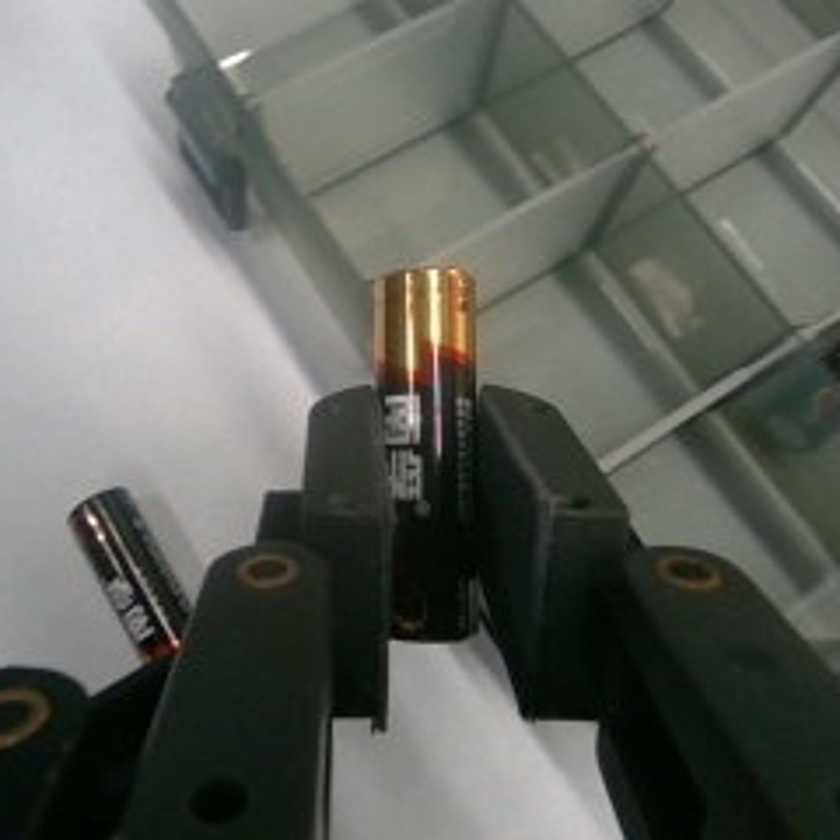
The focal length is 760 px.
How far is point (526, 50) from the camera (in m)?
0.167
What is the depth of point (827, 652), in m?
0.133
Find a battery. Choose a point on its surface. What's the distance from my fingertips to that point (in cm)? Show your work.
Where the fingertips would meet: pixel (415, 463), depth: about 11.2 cm
Battery: pixel (421, 295), depth: about 9.9 cm
Ahead = object depth - fingertip depth = 9.9 - 11.2 = -1.3 cm
Right of the fingertips: about 0.0 cm
Down from the fingertips: about -2.3 cm
Total distance = sqrt(ahead^2 + right^2 + down^2) = sqrt((-1.3)^2 + 0.0^2 + (-2.3)^2) = 2.6 cm
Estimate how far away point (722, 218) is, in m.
0.192
